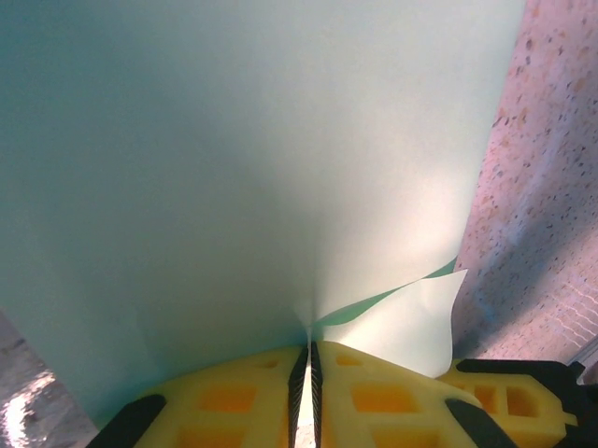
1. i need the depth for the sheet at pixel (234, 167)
about 5.6 cm
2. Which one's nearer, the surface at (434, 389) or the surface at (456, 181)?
the surface at (434, 389)
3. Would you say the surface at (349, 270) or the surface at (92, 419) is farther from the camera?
the surface at (349, 270)
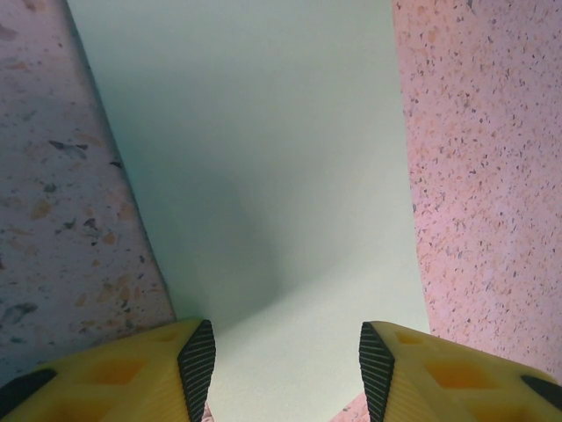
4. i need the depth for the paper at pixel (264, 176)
about 9.6 cm
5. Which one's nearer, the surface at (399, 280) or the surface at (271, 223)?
the surface at (271, 223)
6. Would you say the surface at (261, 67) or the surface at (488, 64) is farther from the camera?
the surface at (488, 64)
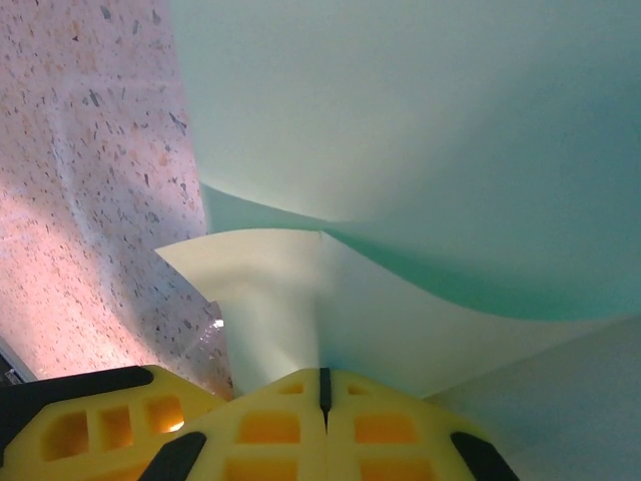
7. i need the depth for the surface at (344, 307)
about 8.3 cm
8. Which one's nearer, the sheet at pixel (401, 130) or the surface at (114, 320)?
the sheet at pixel (401, 130)
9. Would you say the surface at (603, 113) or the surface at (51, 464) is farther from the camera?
the surface at (51, 464)
